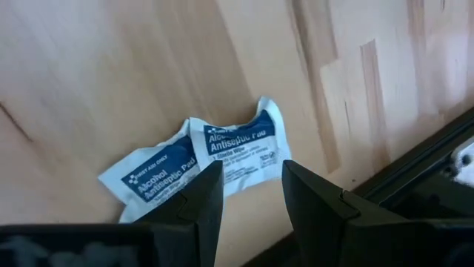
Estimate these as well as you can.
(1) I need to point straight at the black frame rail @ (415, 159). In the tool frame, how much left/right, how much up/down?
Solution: Right: 12.5 cm, down: 2.8 cm.
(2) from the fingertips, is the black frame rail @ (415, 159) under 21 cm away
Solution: Yes.
